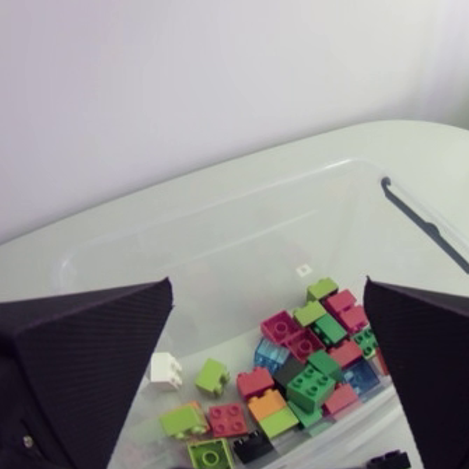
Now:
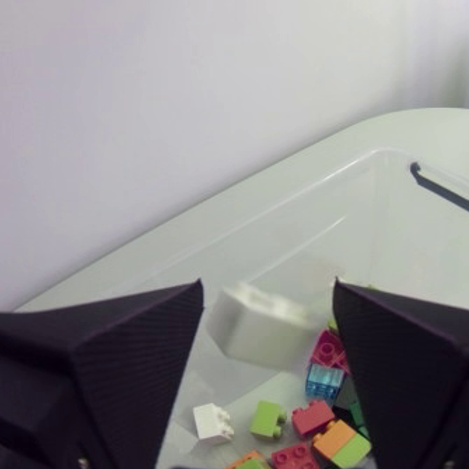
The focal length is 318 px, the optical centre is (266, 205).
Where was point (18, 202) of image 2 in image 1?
[30, 143]
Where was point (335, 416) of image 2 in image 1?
[273, 385]
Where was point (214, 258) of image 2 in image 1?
[190, 226]
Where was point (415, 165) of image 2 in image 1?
[386, 180]
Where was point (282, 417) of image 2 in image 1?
[224, 377]
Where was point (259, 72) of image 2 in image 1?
[275, 59]
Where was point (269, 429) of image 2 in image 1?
[211, 385]
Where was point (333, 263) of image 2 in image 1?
[301, 249]
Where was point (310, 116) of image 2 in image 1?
[317, 108]
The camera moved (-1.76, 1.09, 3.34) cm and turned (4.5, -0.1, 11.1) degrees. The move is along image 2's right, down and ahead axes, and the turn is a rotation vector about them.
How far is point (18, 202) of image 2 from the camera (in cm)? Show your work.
In image 1: (30, 143)
Lens distortion: too large to triangulate
Depth by eye ≈ 33.4 cm
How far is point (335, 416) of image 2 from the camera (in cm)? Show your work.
In image 1: (273, 385)
Lens distortion: too large to triangulate
Depth by eye ≈ 21.8 cm
